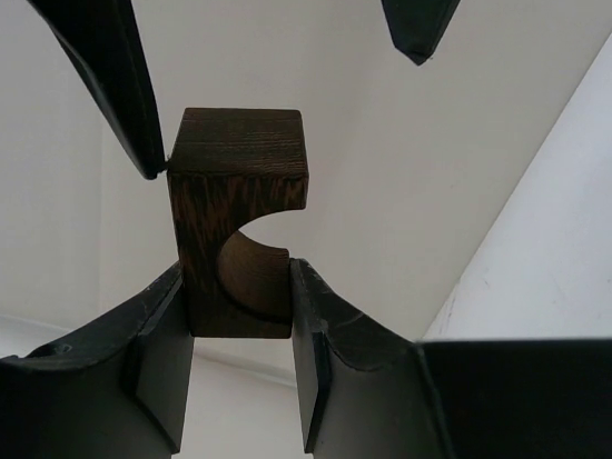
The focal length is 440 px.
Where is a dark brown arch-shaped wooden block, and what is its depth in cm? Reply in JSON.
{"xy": [237, 170], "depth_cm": 9.1}
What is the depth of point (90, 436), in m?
0.060
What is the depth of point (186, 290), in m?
0.119
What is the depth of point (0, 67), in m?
0.566
